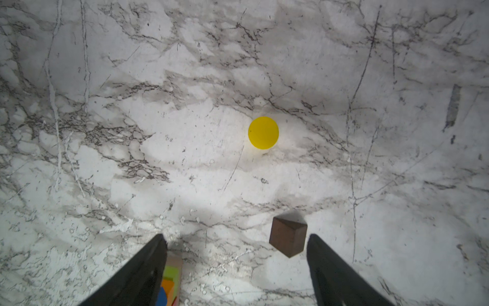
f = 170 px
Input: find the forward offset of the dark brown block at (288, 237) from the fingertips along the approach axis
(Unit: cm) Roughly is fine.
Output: 6 cm
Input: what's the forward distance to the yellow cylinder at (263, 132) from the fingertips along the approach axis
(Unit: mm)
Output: 91 mm
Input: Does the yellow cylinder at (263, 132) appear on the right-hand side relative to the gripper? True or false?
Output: true
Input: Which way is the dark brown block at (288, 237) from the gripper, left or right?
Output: right
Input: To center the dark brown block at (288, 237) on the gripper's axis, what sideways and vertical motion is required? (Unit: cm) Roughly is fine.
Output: right 6 cm / down 7 cm
